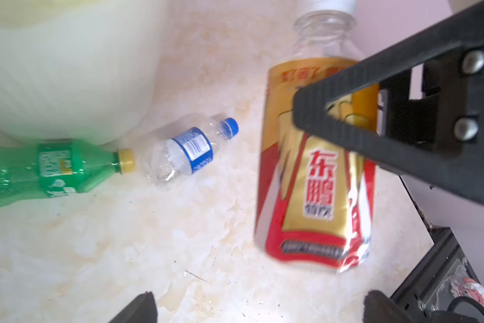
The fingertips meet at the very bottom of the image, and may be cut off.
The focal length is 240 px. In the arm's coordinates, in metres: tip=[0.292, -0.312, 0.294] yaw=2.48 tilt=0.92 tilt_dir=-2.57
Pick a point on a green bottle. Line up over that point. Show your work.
Green bottle: pixel (62, 167)
Where the gripper would land: (174, 284)
Offset right in the picture ≈ -0.139 m
Offset up in the picture ≈ 0.115 m
Picture right, in the arm's axes = (cos(yaw), sin(yaw)) = (cos(2.48), sin(2.48)) = (-0.789, 0.614)
Picture up, in the arm's axes = (-sin(yaw), cos(yaw)) = (-0.614, -0.789)
Move = offset right * picture right + offset up * picture up = -0.139 * (-0.789, 0.614) + 0.115 * (-0.614, -0.789) = (0.039, -0.176) m
Goal = tip + move = (0.292, -0.312) + (0.039, -0.176) = (0.331, -0.488) m
Distance to move = sqrt(0.039^2 + (-0.176)^2) = 0.180 m
Lined up already (within 0.02 m)? 0.180 >= 0.02, so no
